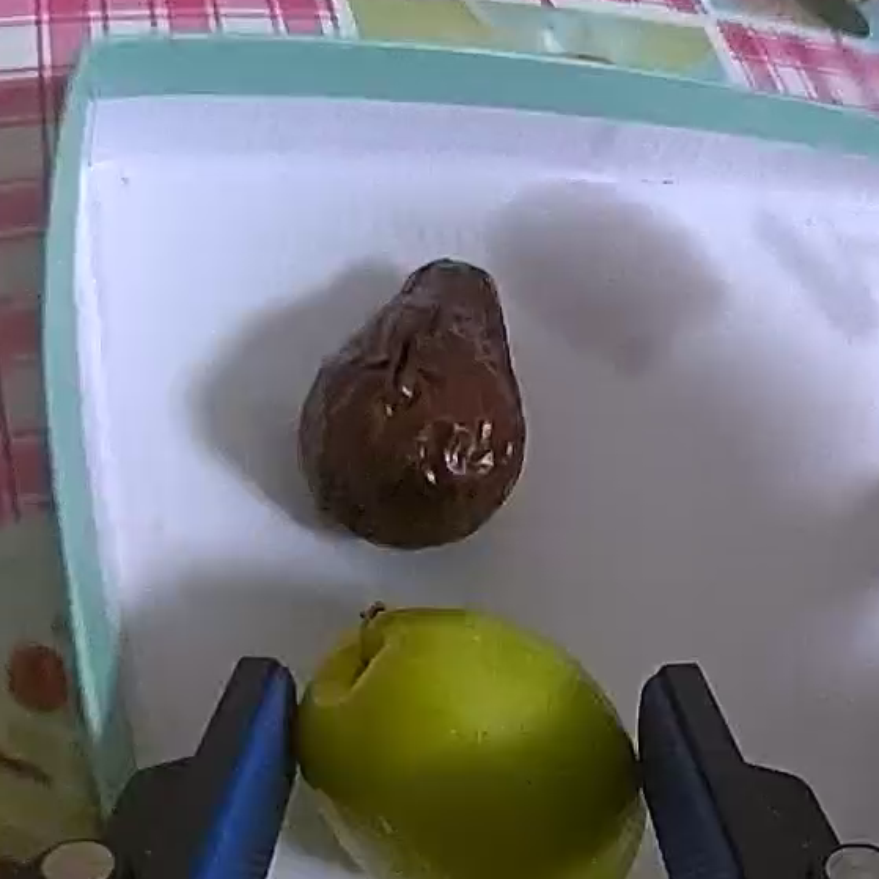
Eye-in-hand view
If rows were numbered upward starting from the bottom edge, which of the dark brown fruit seen at <409, 425> or the green pear seen at <461, 760> would be in a lower-numbered row?
Answer:
the green pear
Would a person facing the camera need to reach to their right to get the white tray seen at <768, 453>?
Answer:
no
Rotate this image 180 degrees: would the green pear seen at <461, 760> then appear lower than the dark brown fruit seen at <409, 425>?
Answer:
no
